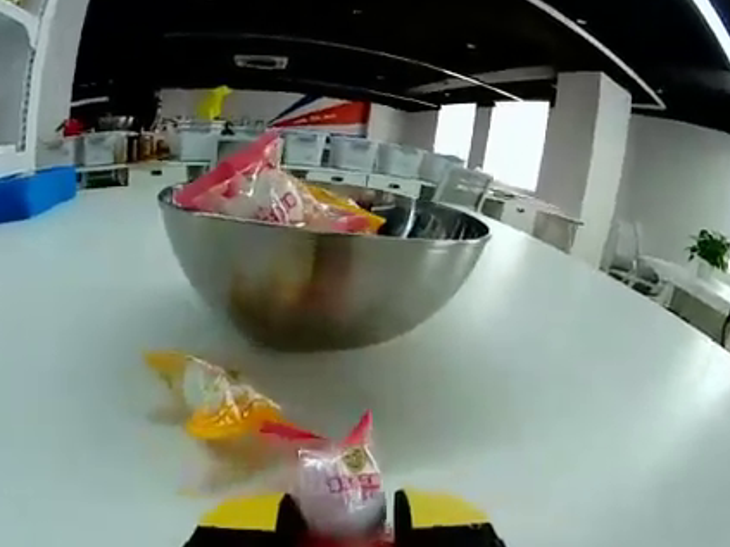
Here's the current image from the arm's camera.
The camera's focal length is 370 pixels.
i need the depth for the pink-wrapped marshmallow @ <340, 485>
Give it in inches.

Roughly 3.6 inches.

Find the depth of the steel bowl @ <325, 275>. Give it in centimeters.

I'd estimate 13.9 centimeters.

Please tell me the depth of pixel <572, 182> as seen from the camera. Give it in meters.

Depth: 3.579 meters.

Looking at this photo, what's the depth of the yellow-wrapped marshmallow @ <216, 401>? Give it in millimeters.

Depth: 121 millimeters.

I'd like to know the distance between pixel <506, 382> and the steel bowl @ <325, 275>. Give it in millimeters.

Close to 148 millimeters.

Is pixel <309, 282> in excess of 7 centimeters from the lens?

Yes.

